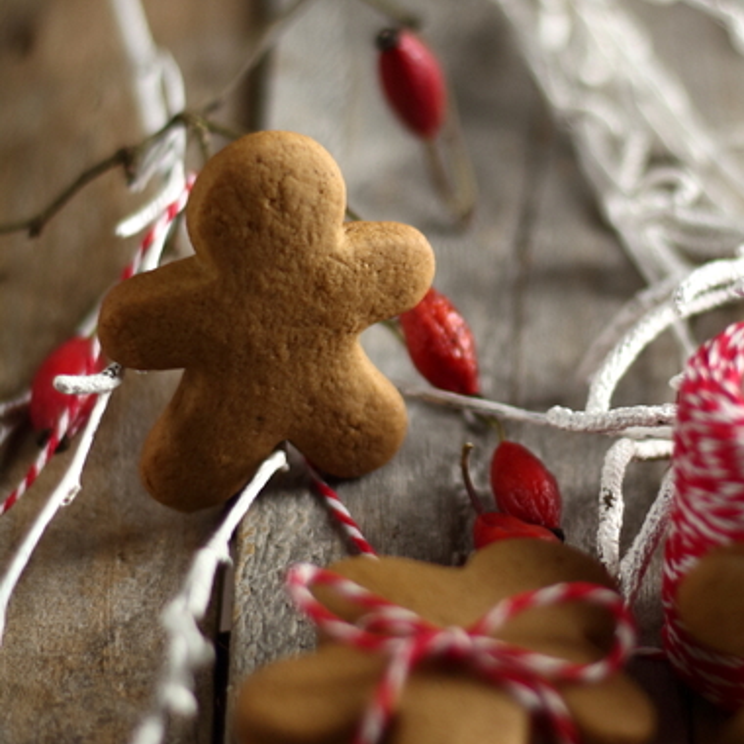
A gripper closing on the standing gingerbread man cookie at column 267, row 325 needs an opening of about 5.8 centimetres.
